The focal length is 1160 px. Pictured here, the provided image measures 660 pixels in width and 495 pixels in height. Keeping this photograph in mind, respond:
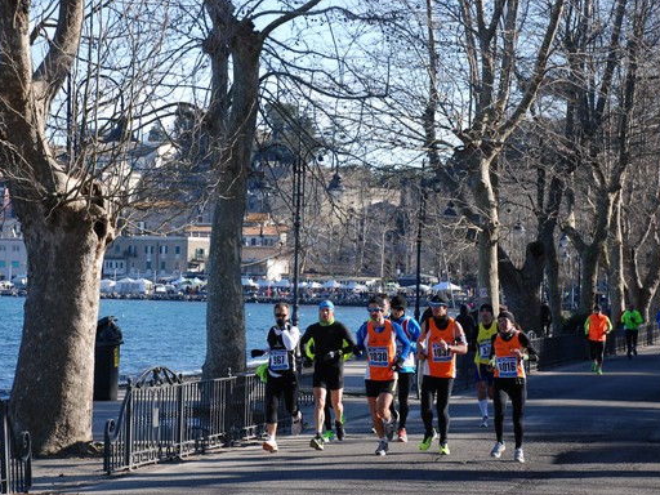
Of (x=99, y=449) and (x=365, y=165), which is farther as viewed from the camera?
(x=365, y=165)

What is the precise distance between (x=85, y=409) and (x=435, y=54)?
36.5 feet

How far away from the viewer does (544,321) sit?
4287 cm

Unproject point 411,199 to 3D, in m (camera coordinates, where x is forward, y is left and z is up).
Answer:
(39.65, -2.79, 1.65)

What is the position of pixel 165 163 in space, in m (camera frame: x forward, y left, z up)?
(16.76, 2.37, 1.22)

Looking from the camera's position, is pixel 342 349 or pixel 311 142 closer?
pixel 342 349

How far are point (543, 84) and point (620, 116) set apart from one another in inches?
480

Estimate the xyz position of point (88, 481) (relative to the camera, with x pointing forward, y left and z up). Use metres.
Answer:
(12.96, 2.70, -2.61)

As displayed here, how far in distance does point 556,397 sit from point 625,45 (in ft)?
40.1

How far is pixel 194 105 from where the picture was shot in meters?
17.3

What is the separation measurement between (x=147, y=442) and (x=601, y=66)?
24593 mm

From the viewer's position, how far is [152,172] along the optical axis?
1519cm

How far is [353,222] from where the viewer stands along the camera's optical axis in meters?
24.4

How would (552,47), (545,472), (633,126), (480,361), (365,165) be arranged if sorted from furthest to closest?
(633,126) → (552,47) → (365,165) → (480,361) → (545,472)

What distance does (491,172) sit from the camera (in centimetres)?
2971

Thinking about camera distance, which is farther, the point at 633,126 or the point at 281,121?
the point at 633,126

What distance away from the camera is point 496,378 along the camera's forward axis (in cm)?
1441

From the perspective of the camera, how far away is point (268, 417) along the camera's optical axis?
1524cm

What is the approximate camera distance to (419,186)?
2885cm

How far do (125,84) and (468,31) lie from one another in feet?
40.2

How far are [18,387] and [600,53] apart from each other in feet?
64.1

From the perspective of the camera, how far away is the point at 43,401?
15.0m

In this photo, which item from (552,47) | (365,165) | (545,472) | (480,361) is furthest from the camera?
(552,47)
